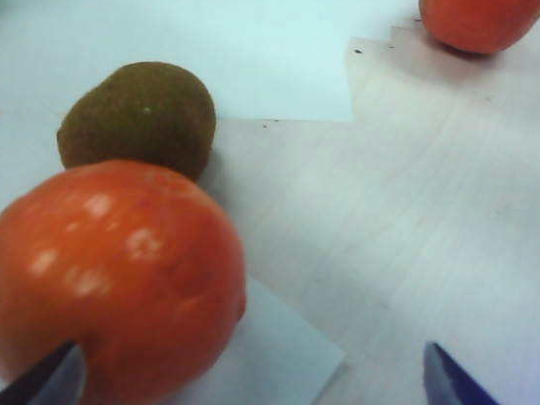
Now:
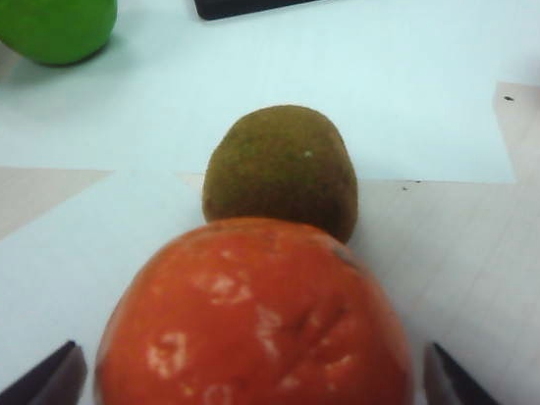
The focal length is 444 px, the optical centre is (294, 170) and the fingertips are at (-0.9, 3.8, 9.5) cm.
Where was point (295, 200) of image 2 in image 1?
[145, 146]
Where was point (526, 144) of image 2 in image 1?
[366, 90]
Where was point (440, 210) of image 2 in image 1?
[291, 143]
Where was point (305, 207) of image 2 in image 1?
[157, 151]
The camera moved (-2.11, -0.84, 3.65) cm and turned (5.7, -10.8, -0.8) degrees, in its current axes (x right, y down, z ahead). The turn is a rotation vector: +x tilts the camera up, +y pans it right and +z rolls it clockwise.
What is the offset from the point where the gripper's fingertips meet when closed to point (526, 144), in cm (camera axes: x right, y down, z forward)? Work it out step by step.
Match in image 1: (366, 90)
Lens distortion: small
Corrected for the turn = (366, 90) rotated by (-5.7, 10.8, 0.8) degrees = (455, 134)
Shift in x = 455 - 526 = -71 px
Pixels from centre = 455 - 294 = 161 px
Depth = (focal length * move right - pixels from centre * move ahead) / shift = (444 * (-2.11) - 161 * 3.65) / (-71) = (-936.84 - 587.65) / (-71) = -1524.49 / (-71) = 21.5 cm
Right of the camera = (x - centre x) * depth / focal length = (526 - 294) * 21.5 / 444 = 11.2 cm
Down from the camera = (y - centre y) * depth / focal length = (144 - 170) * 21.5 / 444 = -1.3 cm
Offset = (right, down, depth) - fingertips = (11.2, -1.3, 21.5) - (-0.9, 3.8, 9.5) = (12.1, -5.1, 12.0) cm
Would closing now pinch that exact spot? no
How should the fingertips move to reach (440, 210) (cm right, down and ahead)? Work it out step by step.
Match in image 1: (291, 143)
Lens distortion: small
Corrected for the turn = (291, 143) rotated by (-5.7, 10.8, 0.8) degrees = (376, 188)
Shift in x = 376 - 440 = -64 px
Pixels from centre = 376 - 294 = 82 px
Depth = (focal length * move right - pixels from centre * move ahead) / shift = (444 * (-2.11) - 82 * 3.65) / (-64) = (-936.84 - 299.3) / (-64) = -1236.14 / (-64) = 19.3 cm
Right of the camera = (x - centre x) * depth / focal length = (440 - 294) * 19.3 / 444 = 6.3 cm
Down from the camera = (y - centre y) * depth / focal length = (210 - 170) * 19.3 / 444 = 1.7 cm
Offset = (right, down, depth) - fingertips = (6.3, 1.7, 19.3) - (-0.9, 3.8, 9.5) = (7.2, -2.1, 9.8) cm
Would closing now pinch that exact spot? no
